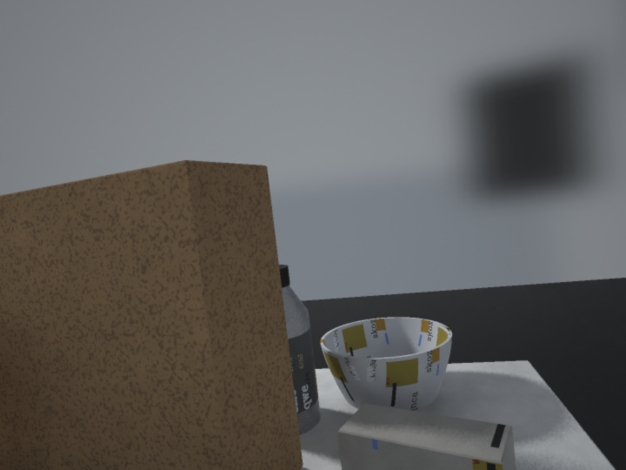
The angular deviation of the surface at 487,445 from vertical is 90 deg.
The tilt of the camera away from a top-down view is 86 deg.
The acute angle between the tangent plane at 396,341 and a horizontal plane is 73 deg.
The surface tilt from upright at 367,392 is 20 deg.
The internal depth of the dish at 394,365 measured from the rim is 1.7 inches.
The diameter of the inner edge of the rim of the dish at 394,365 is 3.8 inches.
